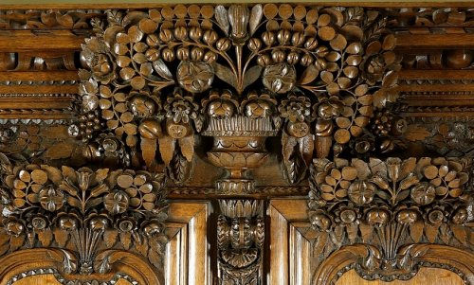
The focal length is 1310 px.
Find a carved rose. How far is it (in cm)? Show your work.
Pixel: (195, 76)
Opposite edges: (176, 74), (213, 79)
Size in the image = √((213 - 176)² + (79 - 74)²) = 37 px
Physical size ≈ 6.9 cm
Depth = focal length · physical size / size in the image = 1310 · 6.9 / 37 = 244.3 cm
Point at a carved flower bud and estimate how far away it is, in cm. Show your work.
Pixel: (239, 20)
Opposite edges: (238, 5), (239, 39)
Size in the image = √((239 - 238)² + (39 - 5)²) = 34 px
Physical size ≈ 6.2 cm
Depth = focal length · physical size / size in the image = 1310 · 6.2 / 34 = 238.9 cm
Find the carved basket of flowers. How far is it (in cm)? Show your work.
Pixel: (239, 136)
Opposite edges: (233, 192), (250, 93)
Size in the image = √((250 - 233)² + (192 - 93)²) = 100 px
Physical size ≈ 19.1 cm
Depth = focal length · physical size / size in the image = 1310 · 19.1 / 100 = 250.2 cm
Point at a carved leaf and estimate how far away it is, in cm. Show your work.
Pixel: (148, 151)
Opposite edges: (147, 138), (150, 168)
Size in the image = √((150 - 147)² + (168 - 138)²) = 30 px
Physical size ≈ 5.6 cm
Depth = focal length · physical size / size in the image = 1310 · 5.6 / 30 = 244.5 cm
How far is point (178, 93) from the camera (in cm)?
244.2
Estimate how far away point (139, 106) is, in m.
2.436
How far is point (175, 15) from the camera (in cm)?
239.9
